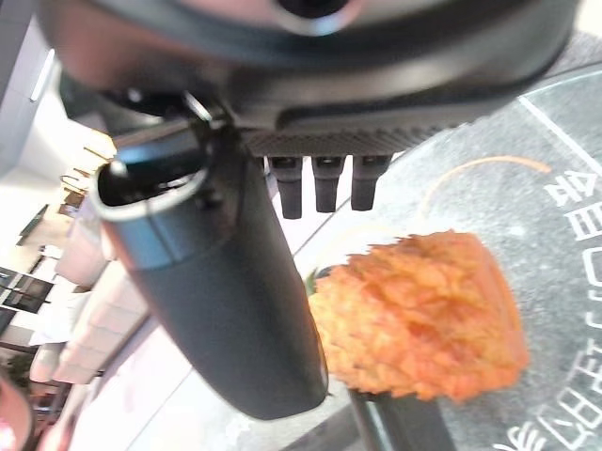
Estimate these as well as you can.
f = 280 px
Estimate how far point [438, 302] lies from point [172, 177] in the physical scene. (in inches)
4.2 inches
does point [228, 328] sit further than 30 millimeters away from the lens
yes
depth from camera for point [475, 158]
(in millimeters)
215 millimeters
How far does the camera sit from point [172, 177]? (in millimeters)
51 millimeters
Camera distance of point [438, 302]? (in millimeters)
114 millimeters
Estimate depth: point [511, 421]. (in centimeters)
13.9 centimeters
